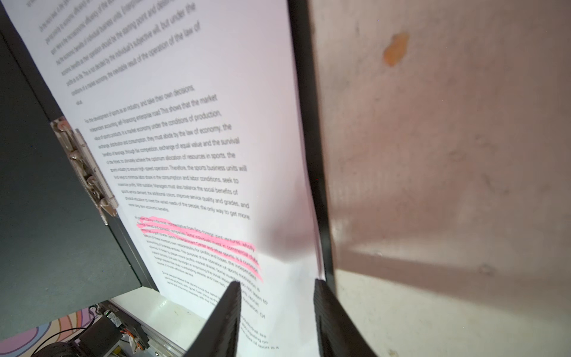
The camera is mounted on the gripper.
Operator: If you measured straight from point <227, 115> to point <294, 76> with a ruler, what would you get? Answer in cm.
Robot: About 3.4 centimetres.
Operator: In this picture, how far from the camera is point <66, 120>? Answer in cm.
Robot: About 16.9 centimetres.
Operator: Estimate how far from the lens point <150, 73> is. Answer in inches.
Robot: About 4.0 inches.
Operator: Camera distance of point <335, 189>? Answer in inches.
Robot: About 3.4 inches.
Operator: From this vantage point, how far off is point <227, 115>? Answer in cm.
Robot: About 8.9 centimetres.
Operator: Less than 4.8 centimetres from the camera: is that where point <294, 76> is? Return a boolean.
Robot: False
